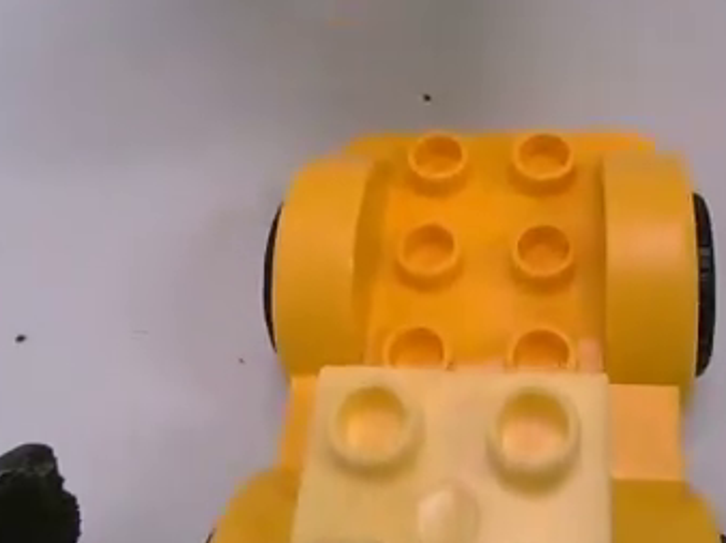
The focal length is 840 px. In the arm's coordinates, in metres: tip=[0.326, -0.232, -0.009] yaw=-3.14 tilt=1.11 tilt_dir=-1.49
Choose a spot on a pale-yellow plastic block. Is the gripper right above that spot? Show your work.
Pale-yellow plastic block: at (452, 533)
Going straight down, the gripper lands at: (471, 496)
Error right in the image: about 0.000 m
Error up in the image: about -0.008 m
Image right, in the arm's axes = (cos(yaw), sin(yaw)) = (cos(-3.14), sin(-3.14)) = (-1.000, -0.002)
Image up, in the arm's axes = (-sin(yaw), cos(yaw)) = (0.002, -1.000)
Move = error right * image right + error up * image up = 0.000 * (-1.000, -0.002) + (-0.008) * (0.002, -1.000) = (0.000, 0.008) m
Target = tip + move = (0.326, -0.232) + (0.000, 0.008) = (0.326, -0.224) m
Distance to move = sqrt(0.000^2 + 0.008^2) = 0.008 m
Lined up (within 0.02 m)? 0.008 < 0.02, so yes
